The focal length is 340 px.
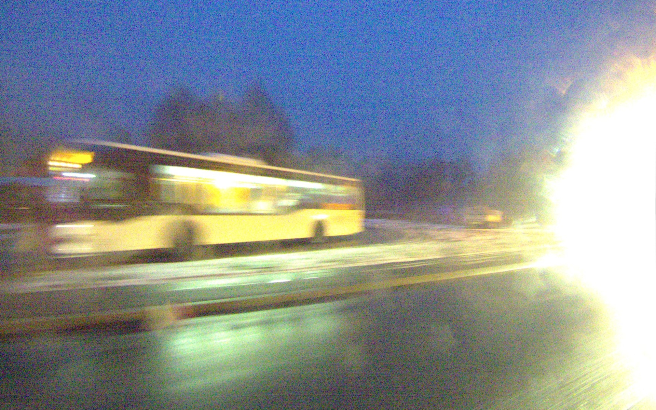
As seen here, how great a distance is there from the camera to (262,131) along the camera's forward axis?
1950 cm

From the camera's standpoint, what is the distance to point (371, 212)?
34.2 meters

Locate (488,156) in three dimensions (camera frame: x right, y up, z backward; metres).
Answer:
(22.96, 7.08, -48.76)

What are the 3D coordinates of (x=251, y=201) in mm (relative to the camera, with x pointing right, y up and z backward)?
(-2772, 189, -11807)

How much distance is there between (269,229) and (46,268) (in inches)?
268

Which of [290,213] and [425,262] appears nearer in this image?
[425,262]

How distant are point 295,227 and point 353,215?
402 centimetres

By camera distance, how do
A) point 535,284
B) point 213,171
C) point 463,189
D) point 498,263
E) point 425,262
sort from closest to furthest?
point 535,284, point 425,262, point 498,263, point 213,171, point 463,189

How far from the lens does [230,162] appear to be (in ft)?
36.9

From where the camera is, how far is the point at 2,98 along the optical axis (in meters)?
31.6

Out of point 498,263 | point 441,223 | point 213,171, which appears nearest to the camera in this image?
point 498,263

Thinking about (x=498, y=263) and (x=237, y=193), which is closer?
(x=498, y=263)

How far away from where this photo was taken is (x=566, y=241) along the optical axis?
13.4 m

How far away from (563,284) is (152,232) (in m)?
9.82

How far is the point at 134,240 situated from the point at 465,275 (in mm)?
8326

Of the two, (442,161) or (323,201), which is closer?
(323,201)

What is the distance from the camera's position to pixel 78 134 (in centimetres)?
816

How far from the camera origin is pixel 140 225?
8.91m

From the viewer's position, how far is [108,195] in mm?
8440

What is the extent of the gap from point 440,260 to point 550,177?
1429 inches

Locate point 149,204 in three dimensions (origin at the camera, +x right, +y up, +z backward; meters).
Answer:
(-4.91, 0.07, -9.13)

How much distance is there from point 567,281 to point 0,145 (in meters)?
40.8

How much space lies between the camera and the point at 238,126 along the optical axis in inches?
779
